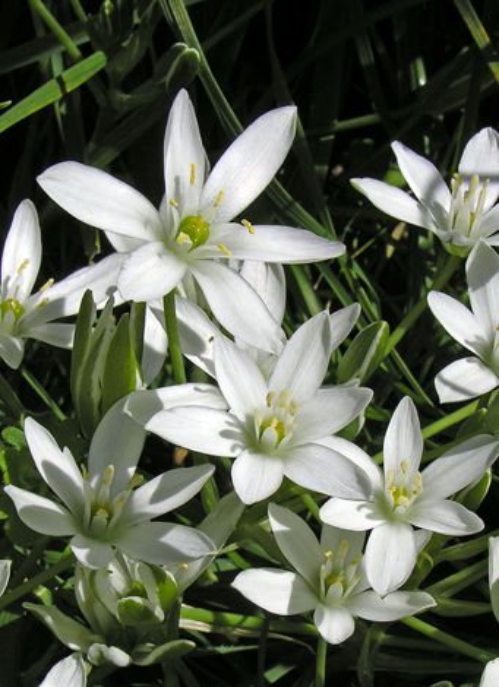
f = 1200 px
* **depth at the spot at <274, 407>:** 0.157 meters
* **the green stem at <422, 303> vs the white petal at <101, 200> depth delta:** 0.024 meters
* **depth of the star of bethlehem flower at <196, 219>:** 0.161 meters
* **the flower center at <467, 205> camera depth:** 0.177 meters
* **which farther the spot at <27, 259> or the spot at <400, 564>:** the spot at <27, 259>
